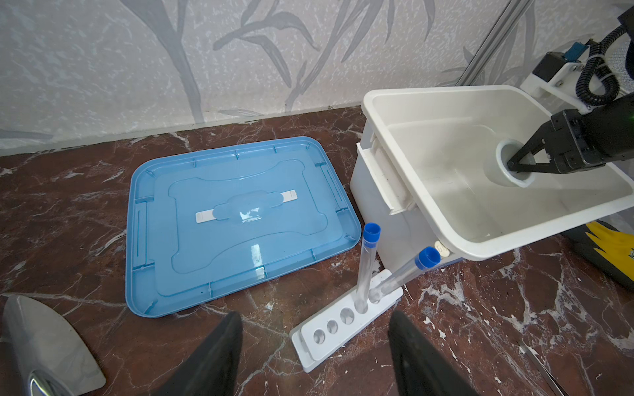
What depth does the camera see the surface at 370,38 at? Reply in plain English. The surface at 370,38 sits about 51.3 cm away.
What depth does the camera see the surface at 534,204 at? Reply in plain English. The surface at 534,204 sits about 38.6 cm away.
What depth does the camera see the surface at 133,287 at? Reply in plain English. The surface at 133,287 sits about 28.6 cm away.
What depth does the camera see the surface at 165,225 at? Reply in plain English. The surface at 165,225 sits about 33.7 cm away.
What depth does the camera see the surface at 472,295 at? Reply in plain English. The surface at 472,295 sits about 36.1 cm away.
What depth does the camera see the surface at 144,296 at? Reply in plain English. The surface at 144,296 sits about 28.5 cm away.
